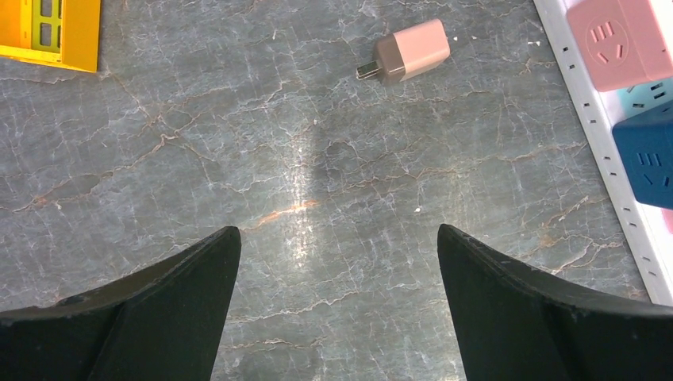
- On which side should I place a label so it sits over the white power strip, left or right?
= right
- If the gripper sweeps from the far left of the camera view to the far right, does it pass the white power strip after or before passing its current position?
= after
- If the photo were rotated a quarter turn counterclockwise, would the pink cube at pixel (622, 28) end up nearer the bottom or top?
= top
